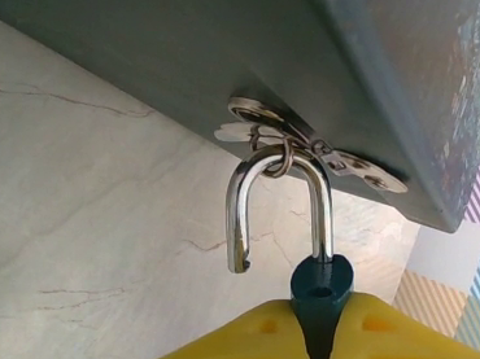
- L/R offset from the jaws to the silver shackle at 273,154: Left 0.9 centimetres
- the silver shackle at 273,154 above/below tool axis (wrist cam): Up 2.7 centimetres
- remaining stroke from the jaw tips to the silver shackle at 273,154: 1.8 centimetres
